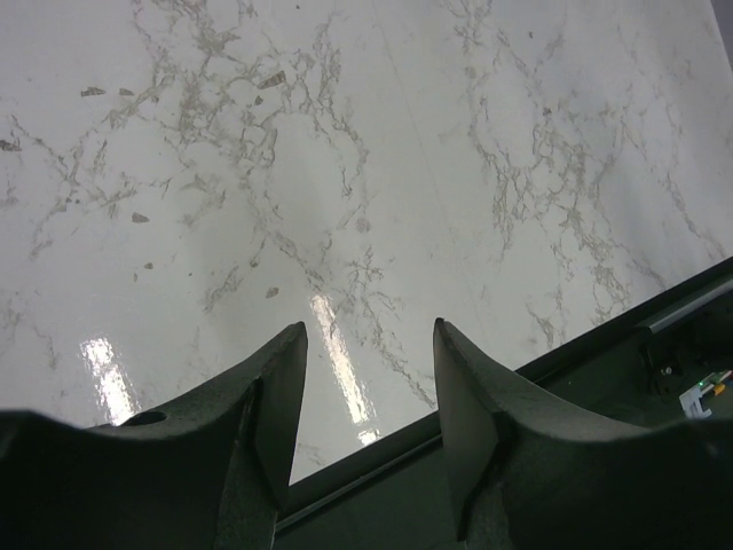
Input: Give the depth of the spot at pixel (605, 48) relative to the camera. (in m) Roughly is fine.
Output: 0.51 meters.
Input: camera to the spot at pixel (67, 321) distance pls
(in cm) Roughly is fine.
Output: 29 centimeters.
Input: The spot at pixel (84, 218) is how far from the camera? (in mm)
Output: 294 millimeters.
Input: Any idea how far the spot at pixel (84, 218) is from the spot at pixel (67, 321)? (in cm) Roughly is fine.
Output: 7 centimeters.
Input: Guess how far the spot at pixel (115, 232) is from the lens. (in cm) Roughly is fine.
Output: 30 centimeters.
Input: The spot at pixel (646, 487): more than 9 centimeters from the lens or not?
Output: No.
